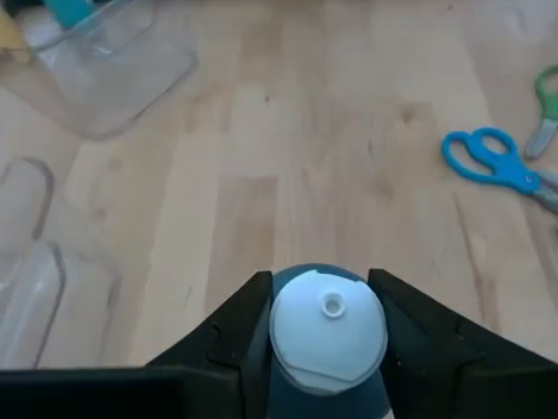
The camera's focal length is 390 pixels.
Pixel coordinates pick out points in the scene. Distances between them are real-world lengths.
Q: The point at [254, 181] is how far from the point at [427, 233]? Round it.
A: about 14 cm
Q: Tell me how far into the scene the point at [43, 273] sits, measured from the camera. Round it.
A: about 30 cm
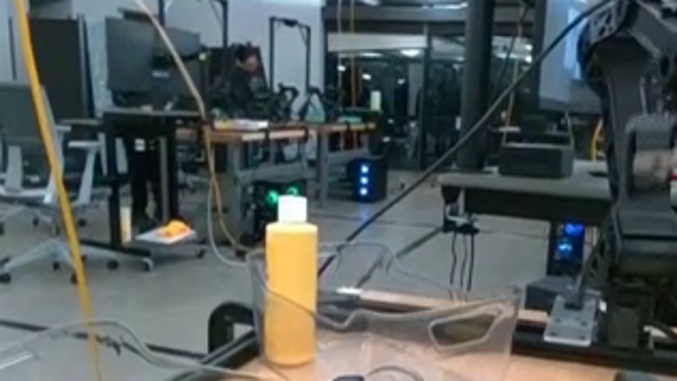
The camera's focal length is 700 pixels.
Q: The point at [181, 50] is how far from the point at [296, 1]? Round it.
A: about 162 cm
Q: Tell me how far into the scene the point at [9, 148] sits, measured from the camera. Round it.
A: about 383 cm
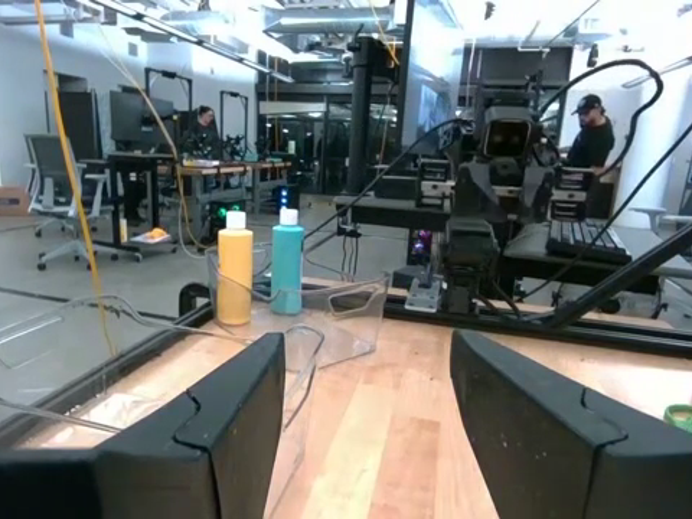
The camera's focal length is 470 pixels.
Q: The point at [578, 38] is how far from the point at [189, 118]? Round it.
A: about 399 cm
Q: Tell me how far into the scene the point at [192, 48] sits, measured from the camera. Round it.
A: about 524 cm
